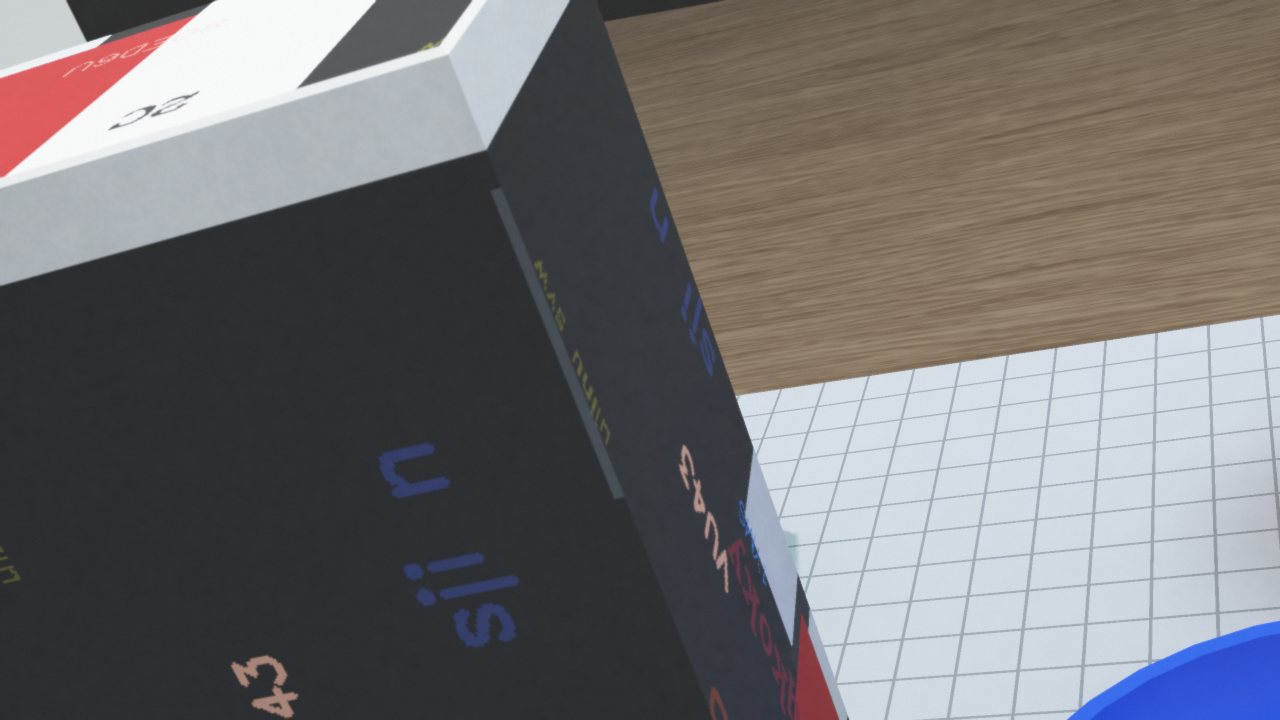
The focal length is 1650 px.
**Which lies at the greater depth: point (333, 604) or point (388, 211)? Reply in plain English.**
Seen from the camera, of point (333, 604) and point (388, 211) the further one is point (333, 604).

**Range to point (375, 514)? No need to be exact. Reply in plain English.**
The distance between the camera and point (375, 514) comes out to 0.19 meters.

**For this image, determine the depth of point (227, 139). No need to be exact. Reply in plain English.**
The estimated depth of point (227, 139) from the camera is 0.17 meters.

**i need the depth for point (42, 399)
No need to be exact. Reply in plain English.**
Point (42, 399) has a depth from the camera of 0.19 meters.

**Depth estimate for point (754, 189), please. No need to be exact. Reply in plain English.**
Point (754, 189) has a depth from the camera of 2.88 meters.

